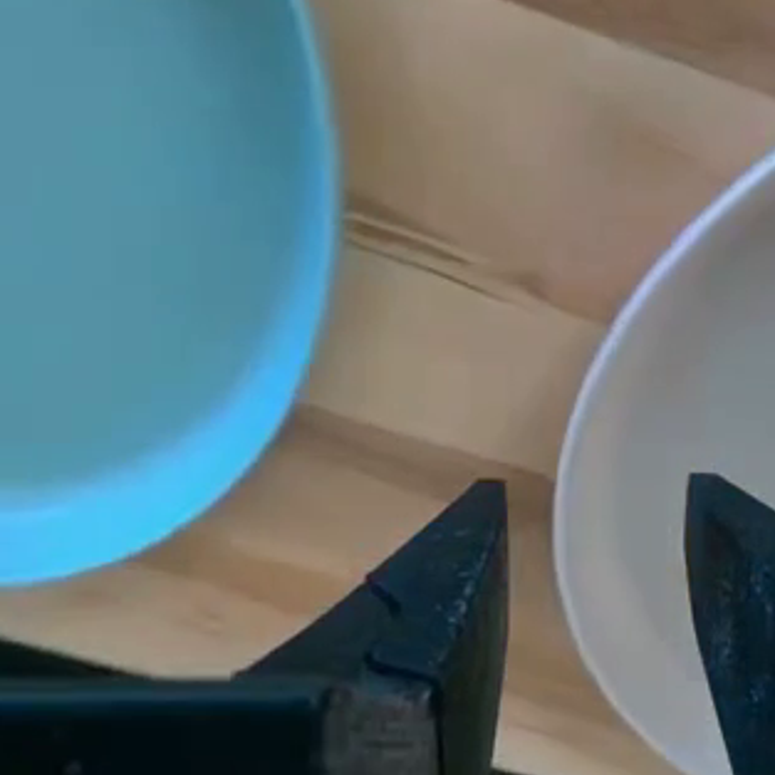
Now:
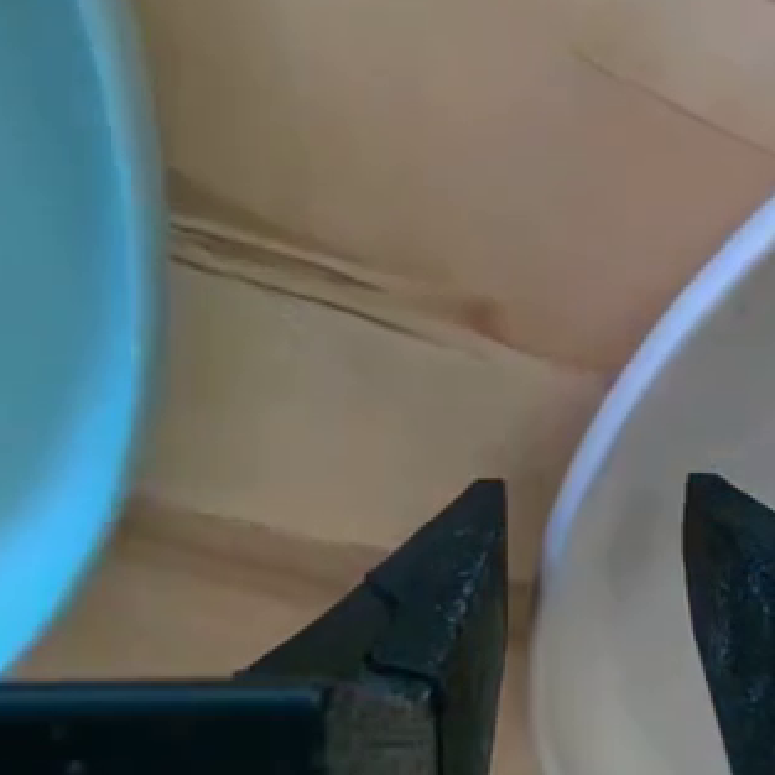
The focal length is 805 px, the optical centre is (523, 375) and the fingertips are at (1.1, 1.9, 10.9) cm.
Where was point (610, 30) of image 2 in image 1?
[619, 101]
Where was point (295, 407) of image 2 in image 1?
[410, 342]
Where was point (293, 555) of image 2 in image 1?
[401, 450]
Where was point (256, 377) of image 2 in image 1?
[386, 321]
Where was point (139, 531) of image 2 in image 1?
[302, 425]
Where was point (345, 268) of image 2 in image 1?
[449, 249]
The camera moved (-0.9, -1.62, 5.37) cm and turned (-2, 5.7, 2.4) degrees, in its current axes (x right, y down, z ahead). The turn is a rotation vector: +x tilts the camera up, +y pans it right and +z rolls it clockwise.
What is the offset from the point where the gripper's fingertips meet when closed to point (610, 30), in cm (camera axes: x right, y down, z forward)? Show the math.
Match in image 1: (619, 101)
Lens distortion: small
With the camera's turn undone = (619, 101) rotated by (2, -5.7, -2.4) degrees = (527, 69)
Disparity in x = 527 - 610 = -83 px
Pixels from centre = 527 - 523 = 4 px
Depth = (focal length × move right - pixels from centre × move ahead) / disparity = (805 × (-0.9) - 4 × 5.37) / (-83) = (-724.5 - 21.48) / (-83) = -745.98 / (-83) = 9.0 cm
Right of the camera = (x - centre x) × depth / focal length = (610 - 523) × 9.0 / 805 = 1.0 cm
Down from the camera = (y - centre y) × depth / focal length = (30 - 375) × 9.0 / 805 = -3.9 cm
Offset = (right, down, depth) - fingertips = (1.0, -3.9, 9.0) - (1.1, 1.9, 10.9) = (-0.1, -5.8, -1.9) cm
Between the fingers? no
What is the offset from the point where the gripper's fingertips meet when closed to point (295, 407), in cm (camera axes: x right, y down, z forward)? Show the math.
Match in image 1: (410, 342)
Lens distortion: small
With the camera's turn undone = (410, 342) rotated by (2, -5.7, -2.4) degrees = (325, 319)
Disparity in y = 319 - 407 = -88 px
Pixels from centre = 319 - 375 = -56 px
Depth = (focal length × move down - pixels from centre × move ahead) / disparity = (805 × (-1.62) - (-56) × 5.37) / (-88) = (-1304.1 - (-300.72)) / (-88) = -1003.38 / (-88) = 11.4 cm
Right of the camera = (x - centre x) × depth / focal length = (295 - 523) × 11.4 / 805 = -3.2 cm
Down from the camera = (y - centre y) × depth / focal length = (407 - 375) × 11.4 / 805 = 0.5 cm
Offset = (right, down, depth) - fingertips = (-3.2, 0.5, 11.4) - (1.1, 1.9, 10.9) = (-4.3, -1.4, 0.5) cm
Between the fingers? maybe
